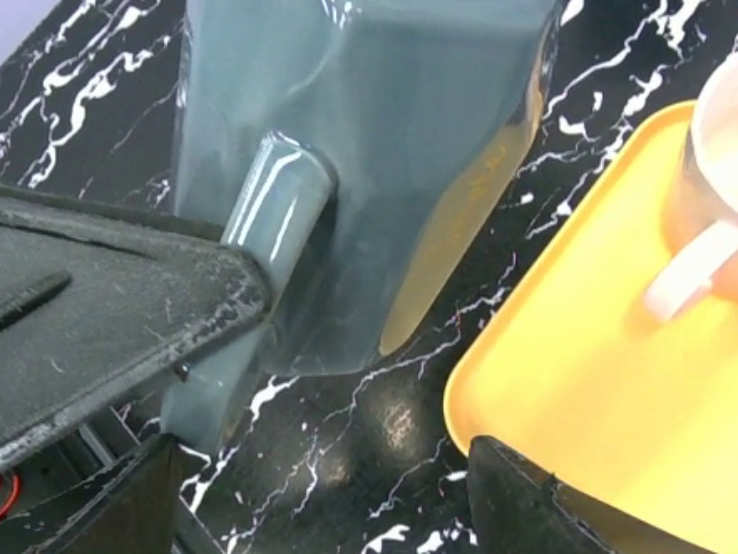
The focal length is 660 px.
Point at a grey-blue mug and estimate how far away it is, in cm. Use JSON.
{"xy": [362, 92], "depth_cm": 10.7}
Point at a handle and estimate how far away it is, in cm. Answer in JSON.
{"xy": [685, 280], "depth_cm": 24.7}
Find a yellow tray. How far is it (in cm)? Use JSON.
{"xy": [697, 422], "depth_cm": 30.2}
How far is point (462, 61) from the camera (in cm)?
10.5
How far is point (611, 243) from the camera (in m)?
0.335
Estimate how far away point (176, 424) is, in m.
0.136
